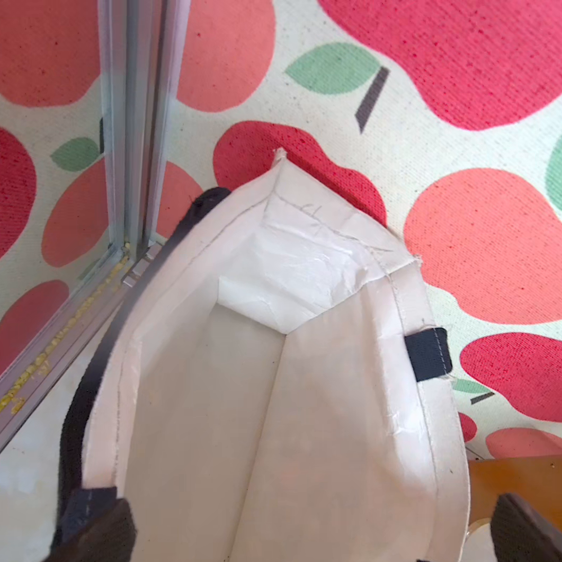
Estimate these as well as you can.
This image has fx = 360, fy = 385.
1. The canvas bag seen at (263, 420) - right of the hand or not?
no
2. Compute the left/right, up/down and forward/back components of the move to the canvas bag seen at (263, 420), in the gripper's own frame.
left 5.6 centimetres, down 22.8 centimetres and forward 27.9 centimetres
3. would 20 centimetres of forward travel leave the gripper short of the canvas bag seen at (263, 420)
yes
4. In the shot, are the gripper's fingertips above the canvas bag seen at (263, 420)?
no
